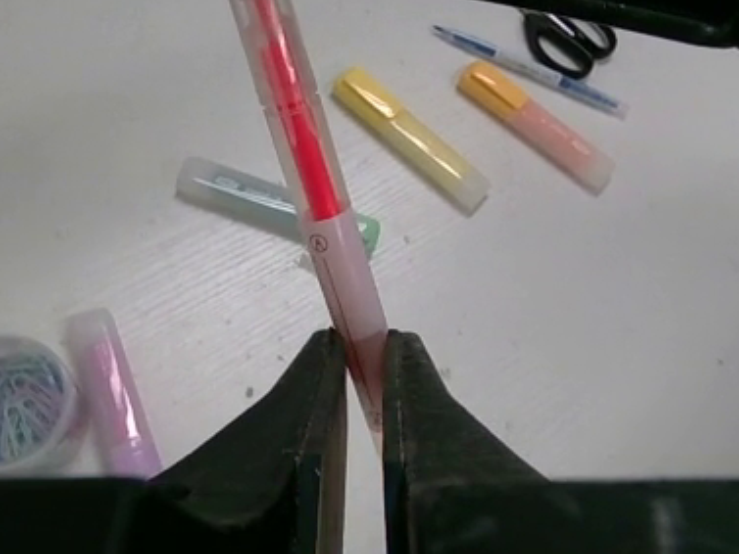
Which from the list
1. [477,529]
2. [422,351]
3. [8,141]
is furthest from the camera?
[8,141]

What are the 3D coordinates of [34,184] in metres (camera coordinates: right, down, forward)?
(-0.184, -0.051, 0.426)

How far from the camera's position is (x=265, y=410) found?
101 mm

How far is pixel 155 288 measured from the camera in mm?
418

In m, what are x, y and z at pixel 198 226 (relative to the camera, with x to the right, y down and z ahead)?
(-0.095, -0.029, 0.435)

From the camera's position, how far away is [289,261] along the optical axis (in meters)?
0.44

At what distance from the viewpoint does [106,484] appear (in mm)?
36

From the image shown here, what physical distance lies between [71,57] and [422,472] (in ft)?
1.47

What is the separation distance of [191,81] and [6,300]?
6.57 inches

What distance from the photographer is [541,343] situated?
1.473 feet

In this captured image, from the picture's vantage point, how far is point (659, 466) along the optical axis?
0.43 m

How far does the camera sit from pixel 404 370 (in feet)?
0.38

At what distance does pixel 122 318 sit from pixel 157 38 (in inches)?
7.14

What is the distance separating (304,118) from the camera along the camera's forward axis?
0.13 meters

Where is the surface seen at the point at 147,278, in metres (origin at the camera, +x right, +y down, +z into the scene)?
(-0.119, 0.001, 0.419)

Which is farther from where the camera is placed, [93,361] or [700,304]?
[700,304]

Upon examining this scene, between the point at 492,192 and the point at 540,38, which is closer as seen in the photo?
the point at 492,192

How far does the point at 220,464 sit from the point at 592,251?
0.43 meters

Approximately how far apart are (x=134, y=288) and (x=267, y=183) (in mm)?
95

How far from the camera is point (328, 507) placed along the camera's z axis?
0.09 meters

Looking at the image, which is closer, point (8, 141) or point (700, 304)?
point (8, 141)

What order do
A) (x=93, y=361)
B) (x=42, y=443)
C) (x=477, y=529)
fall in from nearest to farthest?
(x=477, y=529) < (x=42, y=443) < (x=93, y=361)

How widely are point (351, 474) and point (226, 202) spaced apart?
0.17 m
